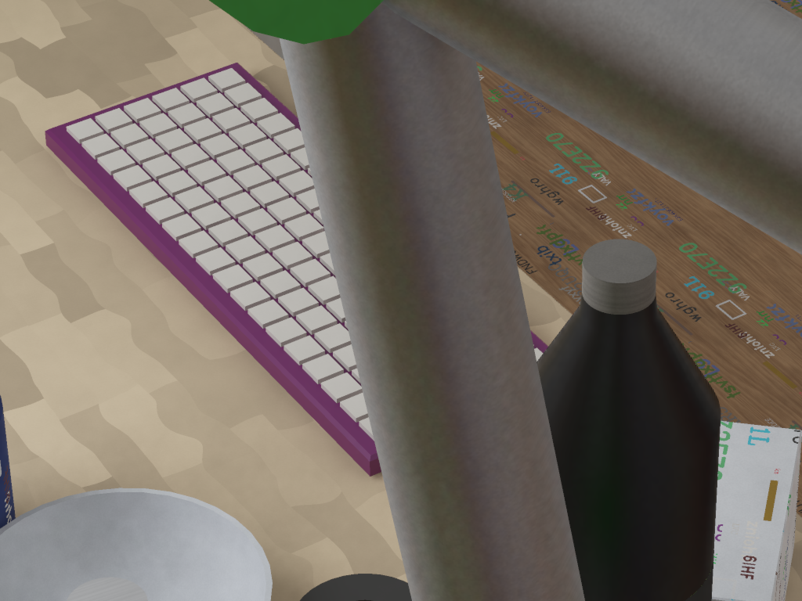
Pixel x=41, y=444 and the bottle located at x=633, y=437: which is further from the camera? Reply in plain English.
Pixel x=41, y=444 is further away.

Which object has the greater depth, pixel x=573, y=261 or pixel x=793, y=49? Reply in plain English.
Pixel x=573, y=261 lies farther out.

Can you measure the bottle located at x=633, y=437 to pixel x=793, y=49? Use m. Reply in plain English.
About 0.36 m, straight-line.

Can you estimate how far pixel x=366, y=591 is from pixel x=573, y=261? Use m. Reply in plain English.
Just about 1.66 m.

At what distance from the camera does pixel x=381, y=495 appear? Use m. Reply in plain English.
1.75 m or so.

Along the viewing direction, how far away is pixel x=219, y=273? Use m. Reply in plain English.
1.87 m, roughly.

